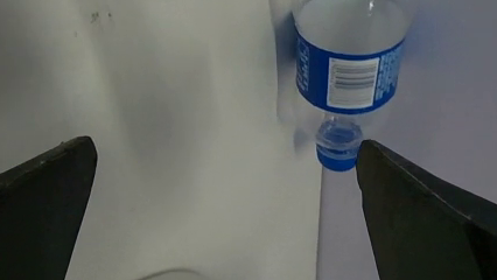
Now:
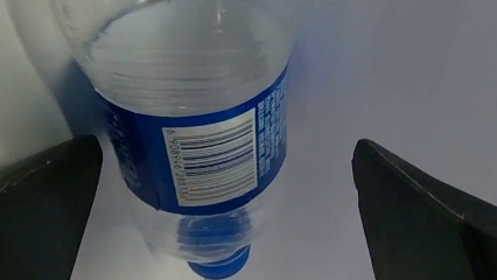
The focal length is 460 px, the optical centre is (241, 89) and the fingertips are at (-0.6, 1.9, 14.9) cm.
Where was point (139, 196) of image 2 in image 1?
[305, 97]
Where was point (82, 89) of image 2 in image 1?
[288, 31]
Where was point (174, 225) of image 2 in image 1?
[321, 117]
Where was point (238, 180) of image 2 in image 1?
[361, 97]
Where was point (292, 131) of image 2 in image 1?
[402, 78]
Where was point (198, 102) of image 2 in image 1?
[349, 47]
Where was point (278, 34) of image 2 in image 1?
[401, 19]
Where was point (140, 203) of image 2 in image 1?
[305, 102]
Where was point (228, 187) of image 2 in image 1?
[355, 100]
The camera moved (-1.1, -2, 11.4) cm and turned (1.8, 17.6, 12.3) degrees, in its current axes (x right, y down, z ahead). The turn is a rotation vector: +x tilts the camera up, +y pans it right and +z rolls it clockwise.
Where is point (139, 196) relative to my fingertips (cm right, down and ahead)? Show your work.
In image 1: (305, 97)
Lens distortion: small
With the camera's turn undone = (305, 97) rotated by (-1.8, -17.6, -12.3) degrees = (165, 113)
Parallax in y = 113 - 196 = -83 px
Pixels from centre = 113 - 89 = 24 px
Depth = (focal length * move down - pixels from centre * move ahead) / parallax = (460 * (-2) - 24 * 11.4) / (-83) = (-920 - 273.6) / (-83) = -1193.6 / (-83) = 14.4 cm
Right of the camera = (x - centre x) * depth / focal length = (139 - 241) * 14.4 / 460 = -3.2 cm
Down from the camera = (y - centre y) * depth / focal length = (196 - 89) * 14.4 / 460 = 3.3 cm
From the fingertips = (right, down, depth) - fingertips = (-3.2, 3.3, 14.4) - (-0.6, 1.9, 14.9) = (-2.6, 1.4, -0.5) cm
Between the fingers? maybe
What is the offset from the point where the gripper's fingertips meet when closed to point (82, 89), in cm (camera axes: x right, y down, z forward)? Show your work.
In image 1: (288, 31)
Lens distortion: small
With the camera's turn undone = (288, 31) rotated by (-1.8, -17.6, -12.3) degrees = (134, 51)
Parallax in x = 134 - 82 = 52 px
Pixels from centre = 134 - 241 = -107 px
Depth = (focal length * move right - pixels from centre * move ahead) / parallax = (460 * (-1.1) - (-107) * 11.4) / 52 = (-506 - (-1219.8)) / 52 = 713.8 / 52 = 13.7 cm
Right of the camera = (x - centre x) * depth / focal length = (82 - 241) * 13.7 / 460 = -4.7 cm
Down from the camera = (y - centre y) * depth / focal length = (89 - 89) * 13.7 / 460 = 0.0 cm
From the fingertips = (right, down, depth) - fingertips = (-4.7, 0.0, 13.7) - (-0.6, 1.9, 14.9) = (-4.1, -1.9, -1.2) cm
Between the fingers? no
